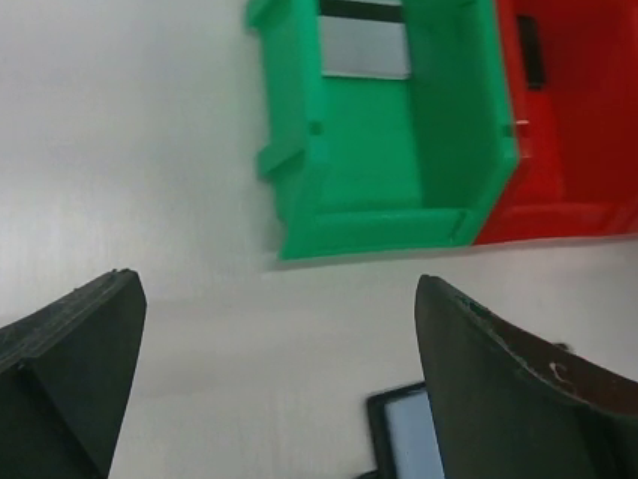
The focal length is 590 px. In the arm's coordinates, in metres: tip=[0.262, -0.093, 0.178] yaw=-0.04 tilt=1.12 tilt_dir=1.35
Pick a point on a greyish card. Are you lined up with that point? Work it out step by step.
Greyish card: at (364, 39)
Going straight down, the gripper lands at: (173, 305)
Offset right in the picture ≈ 0.107 m
Offset up in the picture ≈ 0.164 m
Picture right, in the arm's axes = (cos(yaw), sin(yaw)) = (cos(-0.04), sin(-0.04)) = (0.999, -0.040)
Picture up, in the arm's axes = (-sin(yaw), cos(yaw)) = (0.040, 0.999)
Move = offset right × picture right + offset up × picture up = 0.107 × (0.999, -0.040) + 0.164 × (0.040, 0.999) = (0.113, 0.160) m
Goal = tip + move = (0.262, -0.093) + (0.113, 0.160) = (0.375, 0.067) m
Length of the move = √(0.113² + 0.160²) = 0.196 m
Lined up (within 0.02 m)? 0.196 ≥ 0.02, so no
